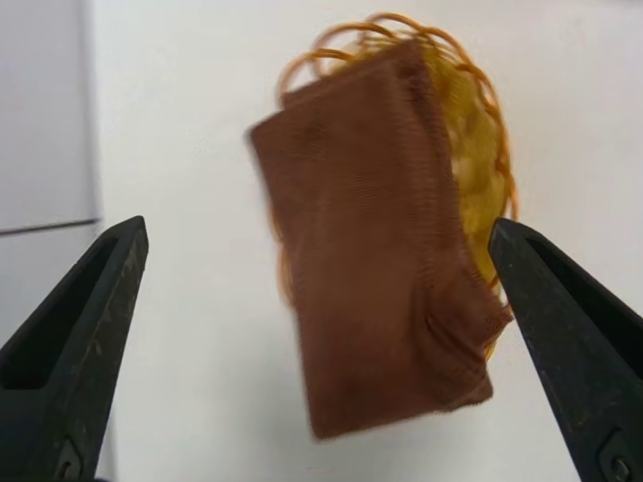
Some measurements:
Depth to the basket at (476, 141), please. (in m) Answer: 0.238
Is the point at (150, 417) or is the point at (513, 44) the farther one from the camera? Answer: point at (150, 417)
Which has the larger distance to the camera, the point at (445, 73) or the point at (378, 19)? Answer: point at (378, 19)
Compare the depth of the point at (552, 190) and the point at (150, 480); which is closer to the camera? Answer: point at (552, 190)
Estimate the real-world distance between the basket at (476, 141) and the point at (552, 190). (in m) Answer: 0.066
